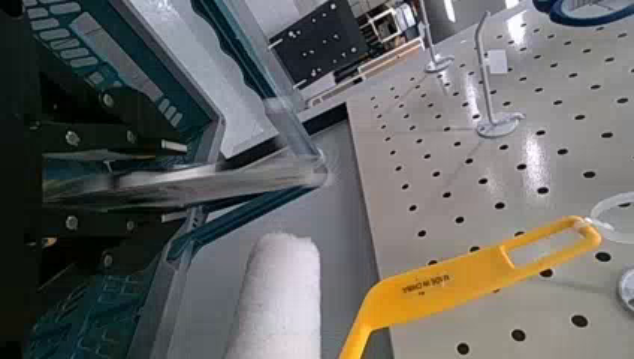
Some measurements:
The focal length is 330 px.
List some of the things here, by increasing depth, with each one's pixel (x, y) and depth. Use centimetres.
1. yellow plastic handle: [420, 292]; 13.7 cm
2. white towel roll: [278, 307]; 14.2 cm
3. teal plastic crate: [99, 319]; 21.4 cm
4. white metal hook: [498, 124]; 28.8 cm
5. white metal hook: [437, 63]; 43.0 cm

